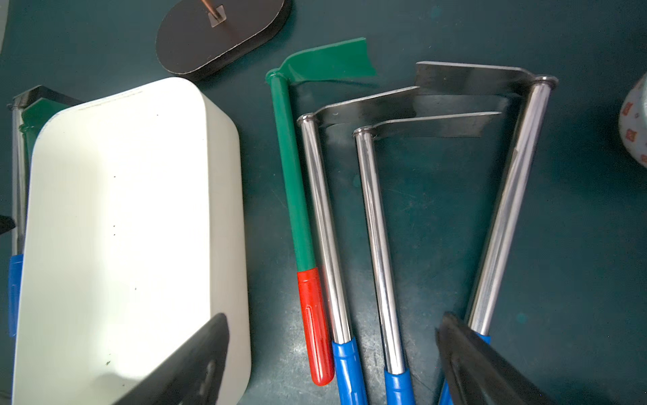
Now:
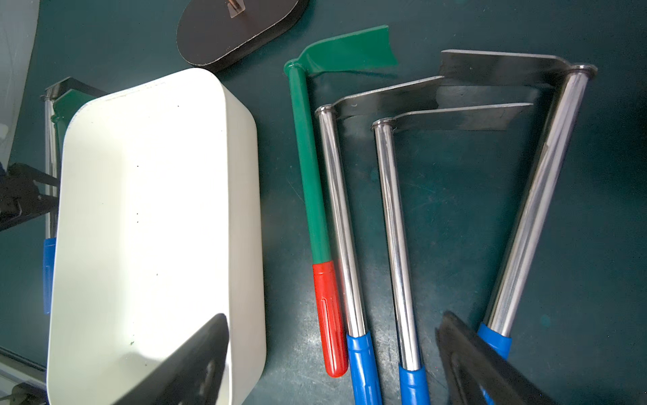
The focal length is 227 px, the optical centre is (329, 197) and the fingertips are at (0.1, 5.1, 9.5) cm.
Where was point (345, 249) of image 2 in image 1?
[329, 256]
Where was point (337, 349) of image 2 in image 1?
[323, 357]
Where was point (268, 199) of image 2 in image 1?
[251, 207]
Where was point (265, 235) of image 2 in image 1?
[249, 243]
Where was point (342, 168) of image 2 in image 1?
[325, 175]
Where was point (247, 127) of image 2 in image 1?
[229, 135]
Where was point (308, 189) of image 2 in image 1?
[291, 196]
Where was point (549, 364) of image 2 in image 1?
[525, 360]
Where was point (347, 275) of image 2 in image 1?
[331, 282]
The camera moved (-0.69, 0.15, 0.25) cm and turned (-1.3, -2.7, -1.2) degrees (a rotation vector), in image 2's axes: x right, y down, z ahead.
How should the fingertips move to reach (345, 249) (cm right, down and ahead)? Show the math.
Match in image 1: (329, 256)
Lens distortion: small
With the camera's turn undone = (329, 256) rotated by (1.3, 2.7, 1.2) degrees = (338, 251)
Shift in x = 338 - 345 = -7 px, too small to triangulate
Estimated depth ≈ 24.7 cm
Right of the camera ≈ 1.8 cm
Down from the camera ≈ 5.3 cm
Offset = (right, down, depth) - fingertips = (1.8, 5.3, 24.7) - (0.1, 5.1, 9.5) = (1.7, 0.2, 15.2) cm
Is that point where the fingertips would close? no
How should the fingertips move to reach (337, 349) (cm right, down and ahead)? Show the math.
Match in image 1: (323, 357)
Lens distortion: small
With the camera's turn undone = (323, 357) rotated by (1.3, 2.7, 1.2) degrees = (330, 349)
Shift in x = 330 - 337 = -7 px, too small to triangulate
Estimated depth ≈ 24.1 cm
Right of the camera ≈ 0.9 cm
Down from the camera ≈ 15.0 cm
Offset = (right, down, depth) - fingertips = (0.9, 15.0, 24.1) - (0.1, 5.1, 9.5) = (0.8, 9.9, 14.6) cm
Is that point where the fingertips would close? no
